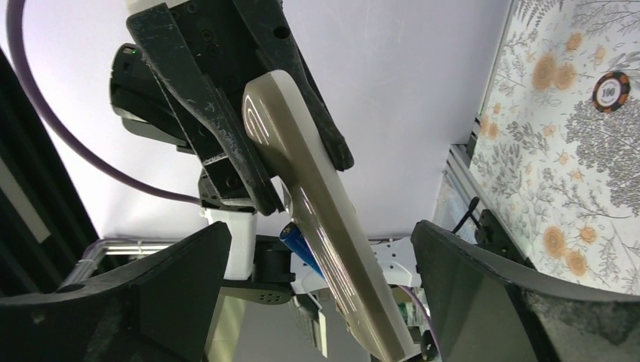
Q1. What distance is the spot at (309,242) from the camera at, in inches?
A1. 5.1 in

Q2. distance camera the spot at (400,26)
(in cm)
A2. 59.7 cm

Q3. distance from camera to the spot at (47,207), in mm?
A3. 1999 mm

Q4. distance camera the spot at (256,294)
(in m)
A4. 0.484 m

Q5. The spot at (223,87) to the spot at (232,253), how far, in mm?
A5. 291 mm

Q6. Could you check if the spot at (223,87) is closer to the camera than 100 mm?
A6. nope

